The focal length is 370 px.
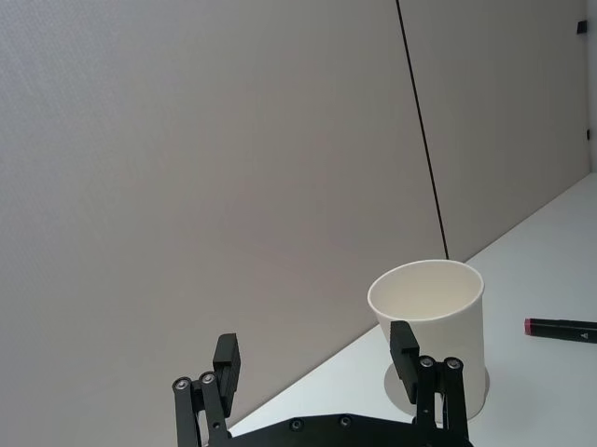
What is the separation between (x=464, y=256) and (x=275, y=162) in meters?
0.296

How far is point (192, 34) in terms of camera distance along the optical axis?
0.928ft

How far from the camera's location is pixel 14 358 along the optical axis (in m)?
0.252

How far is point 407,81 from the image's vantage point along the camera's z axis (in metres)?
0.397

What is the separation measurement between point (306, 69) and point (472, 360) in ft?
0.907

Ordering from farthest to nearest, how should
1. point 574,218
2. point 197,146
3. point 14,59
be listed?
point 574,218
point 197,146
point 14,59

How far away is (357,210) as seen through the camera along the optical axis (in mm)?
386

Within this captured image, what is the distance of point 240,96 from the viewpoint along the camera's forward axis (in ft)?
1.012

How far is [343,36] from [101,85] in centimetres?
22.0

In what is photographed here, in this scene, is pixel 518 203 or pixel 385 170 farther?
pixel 518 203

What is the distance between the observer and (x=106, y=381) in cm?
28.4

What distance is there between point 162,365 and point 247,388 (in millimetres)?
86

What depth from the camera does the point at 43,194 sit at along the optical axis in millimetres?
249

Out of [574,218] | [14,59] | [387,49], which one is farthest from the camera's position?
[574,218]

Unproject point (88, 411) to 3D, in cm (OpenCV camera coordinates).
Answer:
(-16.2, 14.8, 27.9)

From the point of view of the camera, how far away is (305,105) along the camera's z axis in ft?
1.116

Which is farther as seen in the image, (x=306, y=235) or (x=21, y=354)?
(x=306, y=235)

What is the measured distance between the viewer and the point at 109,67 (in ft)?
0.849

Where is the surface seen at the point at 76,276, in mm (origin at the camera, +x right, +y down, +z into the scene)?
(-162, 42, 265)

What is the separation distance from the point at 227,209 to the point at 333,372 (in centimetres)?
19.3

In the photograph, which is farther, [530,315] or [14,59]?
[530,315]

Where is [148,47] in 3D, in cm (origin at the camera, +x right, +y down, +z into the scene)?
(-11.1, -12.6, 26.9)

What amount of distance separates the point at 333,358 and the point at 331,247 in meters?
0.118
